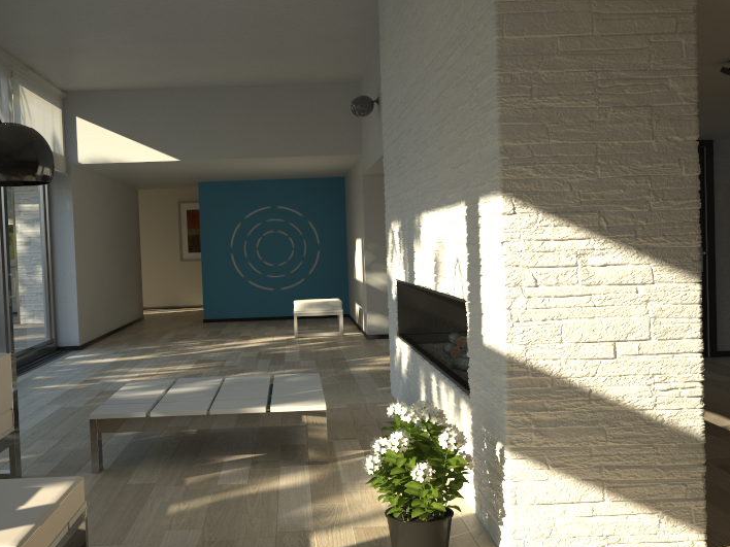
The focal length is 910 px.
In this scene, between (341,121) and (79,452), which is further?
(341,121)

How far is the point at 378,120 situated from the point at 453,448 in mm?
5994

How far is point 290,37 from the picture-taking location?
8378 mm

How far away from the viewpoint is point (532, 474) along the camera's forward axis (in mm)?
3210

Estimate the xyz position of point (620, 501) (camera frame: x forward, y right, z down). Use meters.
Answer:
(3.25, 0.89, 0.80)

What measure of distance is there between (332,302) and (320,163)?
1832 mm

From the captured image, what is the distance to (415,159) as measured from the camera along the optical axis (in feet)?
17.0

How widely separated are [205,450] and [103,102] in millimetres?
6618

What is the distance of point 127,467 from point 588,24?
316 centimetres

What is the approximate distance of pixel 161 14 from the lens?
7.35 meters

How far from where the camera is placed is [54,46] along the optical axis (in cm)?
827

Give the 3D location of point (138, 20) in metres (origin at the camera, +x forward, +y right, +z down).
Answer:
(7.47, -1.87, -2.10)

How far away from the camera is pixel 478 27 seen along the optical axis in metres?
3.39

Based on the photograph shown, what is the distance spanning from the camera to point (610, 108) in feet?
10.5

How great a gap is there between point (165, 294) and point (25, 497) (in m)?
15.3

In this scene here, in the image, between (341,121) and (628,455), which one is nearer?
(628,455)

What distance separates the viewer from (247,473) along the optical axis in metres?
4.56

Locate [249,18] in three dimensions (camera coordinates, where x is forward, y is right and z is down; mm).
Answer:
(7593, -968, -2130)

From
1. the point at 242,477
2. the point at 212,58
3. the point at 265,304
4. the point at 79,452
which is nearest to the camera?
the point at 242,477

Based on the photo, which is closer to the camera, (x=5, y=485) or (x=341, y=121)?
(x=5, y=485)

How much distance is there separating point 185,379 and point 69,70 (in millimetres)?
4919

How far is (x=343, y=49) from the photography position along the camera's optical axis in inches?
355

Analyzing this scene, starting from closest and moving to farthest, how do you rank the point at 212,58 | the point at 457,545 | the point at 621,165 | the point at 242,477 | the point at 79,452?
the point at 621,165
the point at 457,545
the point at 242,477
the point at 79,452
the point at 212,58
